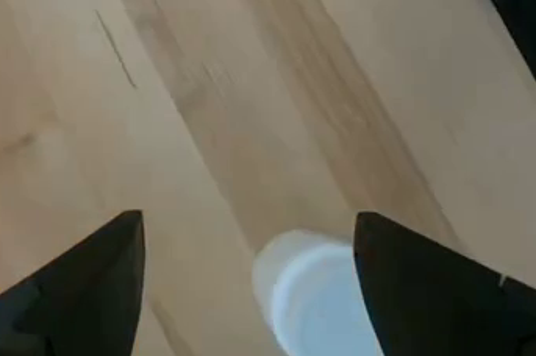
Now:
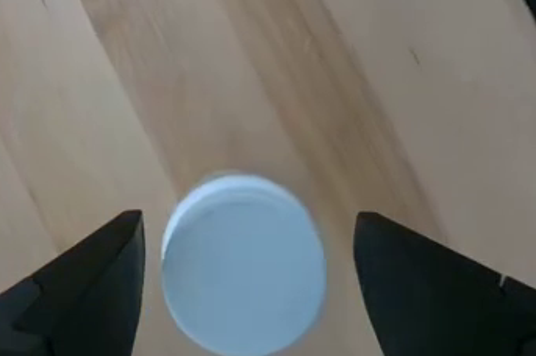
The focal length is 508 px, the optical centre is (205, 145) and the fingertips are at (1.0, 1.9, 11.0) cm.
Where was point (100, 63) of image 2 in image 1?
[183, 139]
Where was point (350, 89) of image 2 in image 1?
[399, 162]
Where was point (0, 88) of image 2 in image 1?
[96, 162]
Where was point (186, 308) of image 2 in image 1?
[304, 355]
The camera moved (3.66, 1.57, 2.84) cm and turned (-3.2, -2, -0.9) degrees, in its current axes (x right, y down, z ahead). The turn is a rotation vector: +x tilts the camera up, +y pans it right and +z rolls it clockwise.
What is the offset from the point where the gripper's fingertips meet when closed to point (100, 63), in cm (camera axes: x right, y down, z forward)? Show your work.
Same point in image 1: (183, 139)
Lens distortion: small
With the camera's turn undone = (183, 139) rotated by (3.2, 2, 0.9) degrees = (201, 110)
Disparity in x = 201 - 100 = 101 px
Pixels from centre = 201 - 205 = -4 px
Depth = (focal length * move right - pixels from centre * move ahead) / disparity = (508 * 3.66 - (-4) * 2.84) / 101 = (1859.28 - (-11.36)) / 101 = 1870.64 / 101 = 18.5 cm
Right of the camera = (x - centre x) * depth / focal length = (100 - 205) * 18.5 / 508 = -3.8 cm
Down from the camera = (y - centre y) * depth / focal length = (63 - 145) * 18.5 / 508 = -3.0 cm
From the fingertips = (right, down, depth) - fingertips = (-3.8, -3.0, 18.5) - (1.0, 1.9, 11.0) = (-4.8, -4.9, 7.5) cm
Between the fingers? no
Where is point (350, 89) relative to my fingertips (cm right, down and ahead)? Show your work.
Same point in image 1: (399, 162)
Lens distortion: small
With the camera's turn undone = (399, 162) rotated by (3.2, 2, 0.9) degrees = (419, 137)
Disparity in x = 419 - 350 = 69 px
Pixels from centre = 419 - 205 = 214 px
Depth = (focal length * move right - pixels from centre * move ahead) / disparity = (508 * 3.66 - 214 * 2.84) / 69 = (1859.28 - 607.76) / 69 = 1251.52 / 69 = 18.1 cm
Right of the camera = (x - centre x) * depth / focal length = (350 - 205) * 18.1 / 508 = 5.2 cm
Down from the camera = (y - centre y) * depth / focal length = (89 - 145) * 18.1 / 508 = -2.0 cm
From the fingertips = (right, down, depth) - fingertips = (5.2, -2.0, 18.1) - (1.0, 1.9, 11.0) = (4.2, -3.9, 7.1) cm
Between the fingers? no
